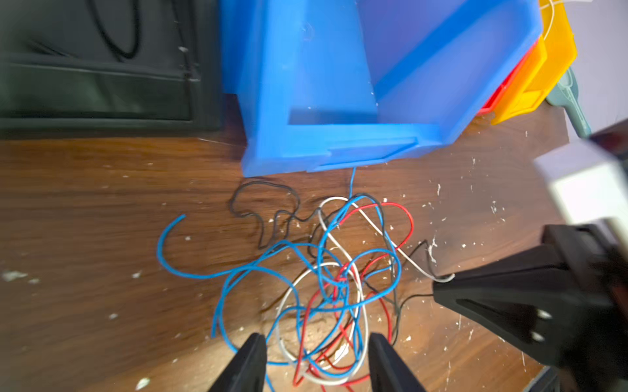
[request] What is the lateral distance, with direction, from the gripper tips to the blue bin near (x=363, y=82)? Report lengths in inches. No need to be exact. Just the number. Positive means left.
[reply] -2
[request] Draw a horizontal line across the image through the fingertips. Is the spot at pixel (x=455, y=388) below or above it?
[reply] below
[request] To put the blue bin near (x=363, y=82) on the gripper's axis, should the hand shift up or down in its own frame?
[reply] up
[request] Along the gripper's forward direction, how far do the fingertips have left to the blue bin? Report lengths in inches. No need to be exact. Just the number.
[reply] 7
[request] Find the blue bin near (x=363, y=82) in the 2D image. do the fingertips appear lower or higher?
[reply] lower
